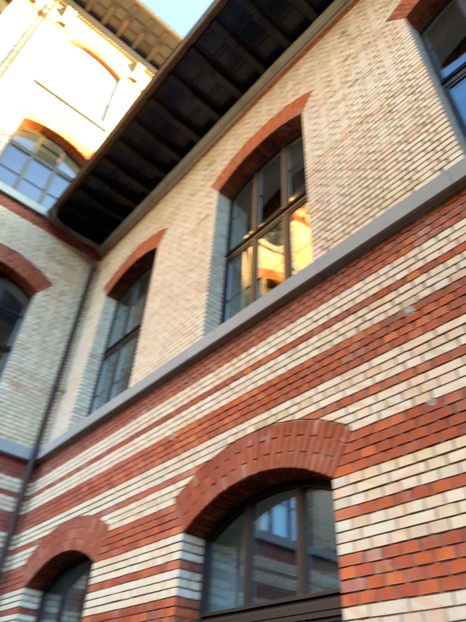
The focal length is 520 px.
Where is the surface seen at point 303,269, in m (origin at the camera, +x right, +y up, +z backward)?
(0.67, 0.33, -4.88)

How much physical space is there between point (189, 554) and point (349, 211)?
338cm

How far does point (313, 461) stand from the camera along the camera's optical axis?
3709 mm

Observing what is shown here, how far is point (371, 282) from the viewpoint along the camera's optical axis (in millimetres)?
4141

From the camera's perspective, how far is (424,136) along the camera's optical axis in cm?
445

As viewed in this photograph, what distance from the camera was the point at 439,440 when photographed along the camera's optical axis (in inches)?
120

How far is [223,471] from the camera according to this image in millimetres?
4426

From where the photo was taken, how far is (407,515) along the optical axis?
2.97 m

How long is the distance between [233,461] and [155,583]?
121 centimetres

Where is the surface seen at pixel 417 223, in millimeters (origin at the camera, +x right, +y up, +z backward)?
(1443, 632, -4035)

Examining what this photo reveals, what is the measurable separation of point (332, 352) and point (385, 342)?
0.51 meters

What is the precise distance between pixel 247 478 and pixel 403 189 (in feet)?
8.98

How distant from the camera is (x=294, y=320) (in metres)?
4.69

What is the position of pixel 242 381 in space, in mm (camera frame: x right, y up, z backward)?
(100, -712, -4824)

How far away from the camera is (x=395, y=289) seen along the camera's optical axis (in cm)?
390

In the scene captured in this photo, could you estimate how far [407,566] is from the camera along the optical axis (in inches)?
111
